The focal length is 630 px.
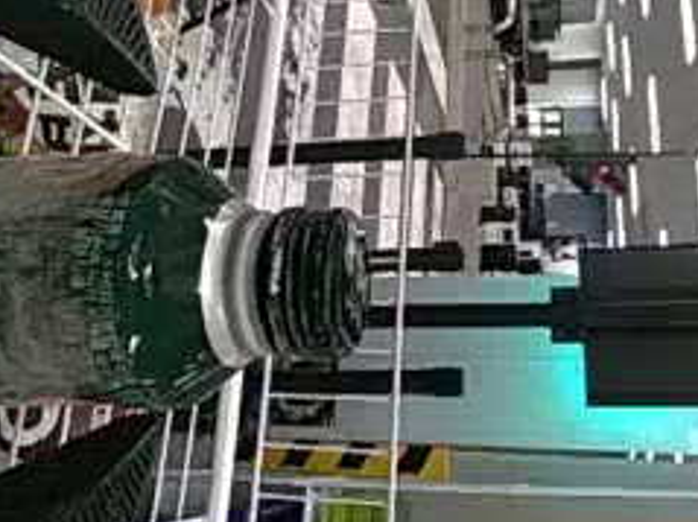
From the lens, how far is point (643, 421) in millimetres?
1717

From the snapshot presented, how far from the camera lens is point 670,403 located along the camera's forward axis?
3.817 feet

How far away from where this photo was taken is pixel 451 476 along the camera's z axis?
1.838m

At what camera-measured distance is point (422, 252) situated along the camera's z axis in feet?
4.917

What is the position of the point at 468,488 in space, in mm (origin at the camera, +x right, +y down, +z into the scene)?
(294, 554, 1519)

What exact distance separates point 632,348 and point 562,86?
727.1cm

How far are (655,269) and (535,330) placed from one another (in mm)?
728

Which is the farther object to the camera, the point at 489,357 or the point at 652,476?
the point at 489,357

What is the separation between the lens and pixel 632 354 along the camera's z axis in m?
1.152

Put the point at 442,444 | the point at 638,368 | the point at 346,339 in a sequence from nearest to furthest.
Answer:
the point at 346,339 → the point at 638,368 → the point at 442,444

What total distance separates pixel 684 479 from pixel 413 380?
2.777 ft

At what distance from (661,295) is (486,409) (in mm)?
815

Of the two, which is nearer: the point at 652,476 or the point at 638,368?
the point at 638,368

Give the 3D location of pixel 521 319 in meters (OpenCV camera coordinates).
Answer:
(0.322, 0.108, 1.150)

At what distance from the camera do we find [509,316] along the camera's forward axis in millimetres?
1157

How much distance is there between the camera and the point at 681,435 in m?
1.681

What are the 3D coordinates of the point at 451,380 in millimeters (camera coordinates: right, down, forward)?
(232, 268, 1405)

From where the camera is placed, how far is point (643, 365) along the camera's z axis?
3.784 ft

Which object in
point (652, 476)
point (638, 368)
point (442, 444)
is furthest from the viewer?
point (442, 444)

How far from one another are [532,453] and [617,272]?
81.7 cm

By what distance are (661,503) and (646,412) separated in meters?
0.242

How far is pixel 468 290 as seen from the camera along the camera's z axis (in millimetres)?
2034

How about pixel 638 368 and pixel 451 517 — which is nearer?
pixel 638 368
